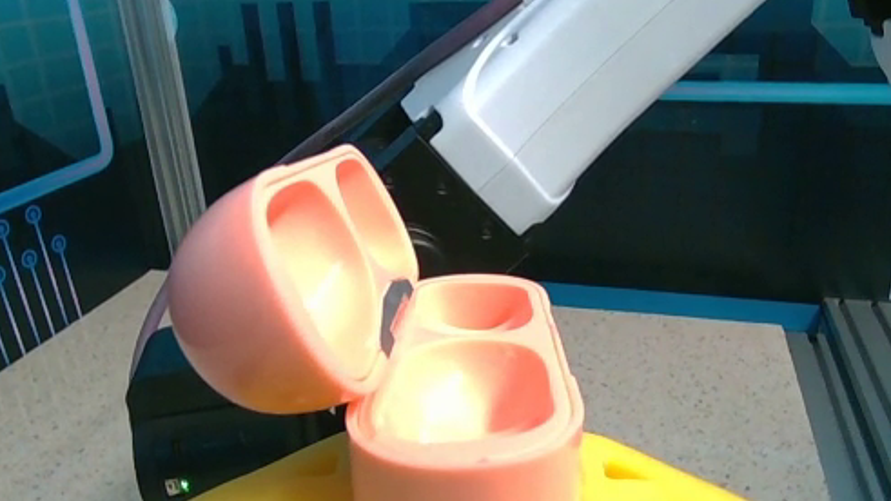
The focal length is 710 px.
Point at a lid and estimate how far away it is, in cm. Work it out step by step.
Pixel: (267, 349)
Edge pixels: (243, 186), (349, 399)
Apparent span = sqrt((349 - 243)**2 + (399 - 186)**2) = 238 px
Physical span ~ 2.1 cm
Distance = focal length * physical span / apparent span = 710 * 2.1 / 238 = 6.3 cm
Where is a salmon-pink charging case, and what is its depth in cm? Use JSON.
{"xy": [456, 347], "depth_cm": 7.4}
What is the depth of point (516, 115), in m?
0.227
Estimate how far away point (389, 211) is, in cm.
10.1
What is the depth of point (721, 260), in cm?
72.0
